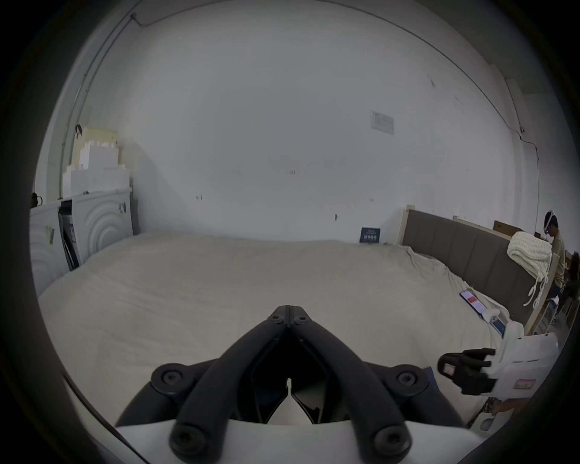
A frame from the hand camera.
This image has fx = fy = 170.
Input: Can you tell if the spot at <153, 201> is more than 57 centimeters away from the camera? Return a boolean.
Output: true
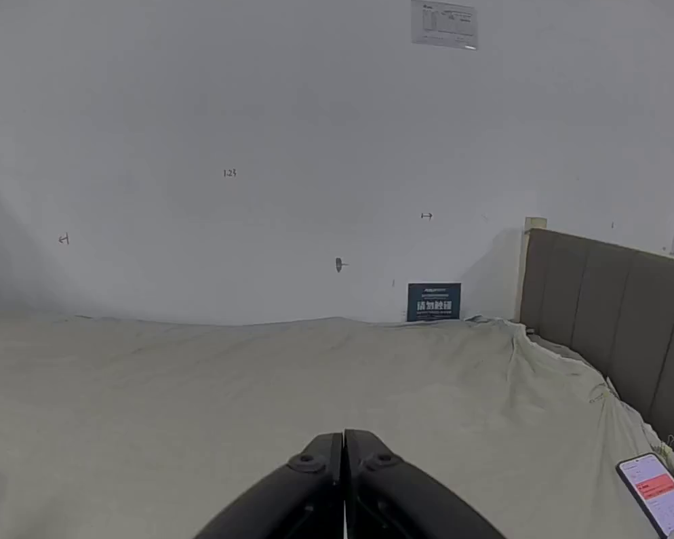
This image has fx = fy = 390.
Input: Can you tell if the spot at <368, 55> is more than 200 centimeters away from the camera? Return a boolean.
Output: false
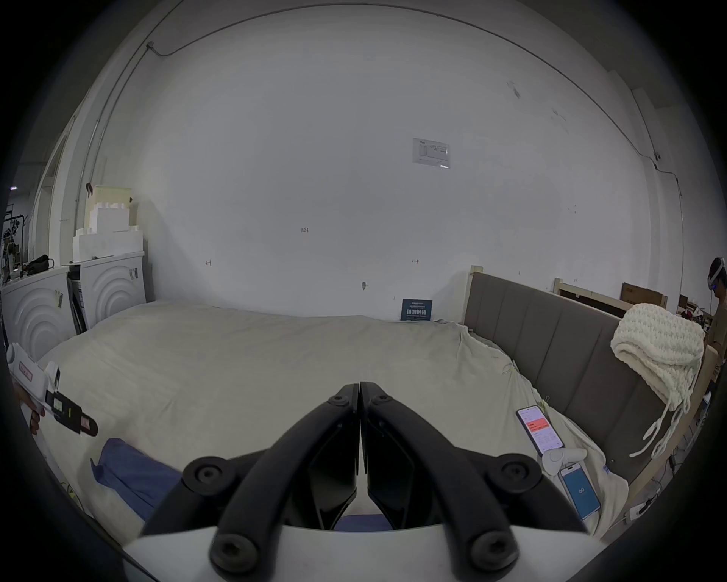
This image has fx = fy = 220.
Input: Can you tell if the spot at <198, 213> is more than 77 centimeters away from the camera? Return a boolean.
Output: true
